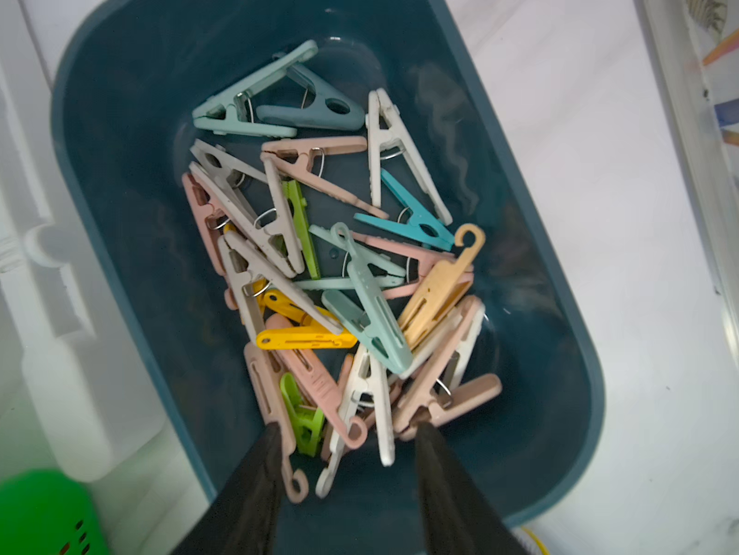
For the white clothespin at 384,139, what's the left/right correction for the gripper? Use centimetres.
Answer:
To line the gripper up with the white clothespin at 384,139, it needs to move 1.8 centimetres right.
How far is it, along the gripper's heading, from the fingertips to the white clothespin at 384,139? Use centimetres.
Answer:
The forward distance from the fingertips along the tool axis to the white clothespin at 384,139 is 11.2 centimetres.
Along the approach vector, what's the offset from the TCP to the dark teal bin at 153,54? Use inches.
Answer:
The forward distance from the fingertips along the tool axis to the dark teal bin at 153,54 is 4.0 inches.
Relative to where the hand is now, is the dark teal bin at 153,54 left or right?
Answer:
Aligning the TCP with the dark teal bin at 153,54 requires a shift to the left.
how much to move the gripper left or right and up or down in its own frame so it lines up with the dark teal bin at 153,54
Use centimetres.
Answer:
The sideways and vertical offset from the gripper's axis to the dark teal bin at 153,54 is 9.0 centimetres left and 10.5 centimetres up.
